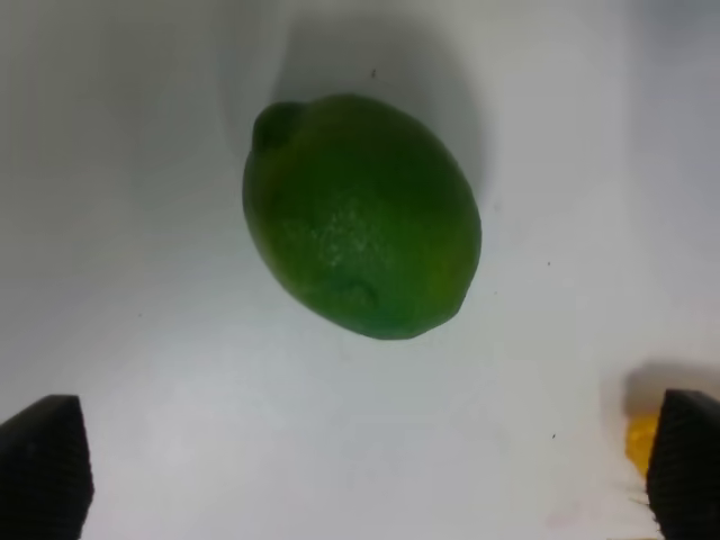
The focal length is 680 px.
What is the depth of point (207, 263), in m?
0.240
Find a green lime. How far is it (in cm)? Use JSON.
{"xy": [363, 218], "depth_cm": 16.1}
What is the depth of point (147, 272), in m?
0.241
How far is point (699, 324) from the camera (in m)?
0.234
